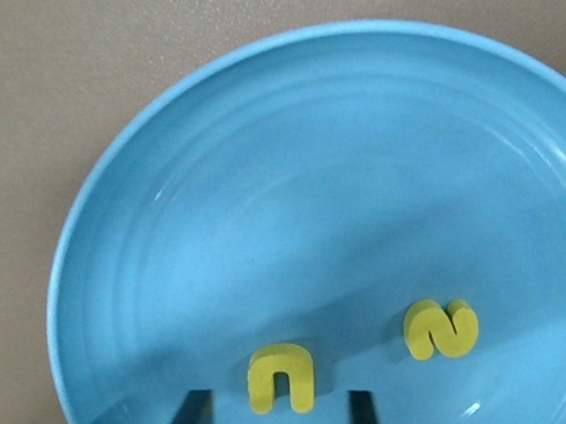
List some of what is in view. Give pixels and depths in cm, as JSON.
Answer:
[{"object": "blue plate", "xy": [282, 159], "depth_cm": 16.7}]

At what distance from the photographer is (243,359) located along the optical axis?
0.185 metres

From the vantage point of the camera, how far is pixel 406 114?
0.162 m

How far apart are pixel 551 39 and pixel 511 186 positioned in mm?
48

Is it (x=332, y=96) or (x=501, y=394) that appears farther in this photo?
(x=501, y=394)

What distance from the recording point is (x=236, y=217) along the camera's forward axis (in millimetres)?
172

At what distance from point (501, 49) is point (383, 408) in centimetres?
12.8

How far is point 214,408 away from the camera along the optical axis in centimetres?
18.8

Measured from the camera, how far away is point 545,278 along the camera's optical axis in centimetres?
17.3

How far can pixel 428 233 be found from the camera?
17.3 cm

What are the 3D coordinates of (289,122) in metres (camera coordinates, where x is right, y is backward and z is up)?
(0.002, -0.162, 0.027)

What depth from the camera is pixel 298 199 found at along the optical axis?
0.560 ft

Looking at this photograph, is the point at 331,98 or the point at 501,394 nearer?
the point at 331,98

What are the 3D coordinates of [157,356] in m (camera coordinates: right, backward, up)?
(-0.043, -0.182, -0.050)

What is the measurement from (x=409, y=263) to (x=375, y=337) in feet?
0.097

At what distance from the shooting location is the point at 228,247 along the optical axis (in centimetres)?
17.5

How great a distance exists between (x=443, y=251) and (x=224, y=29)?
101 millimetres
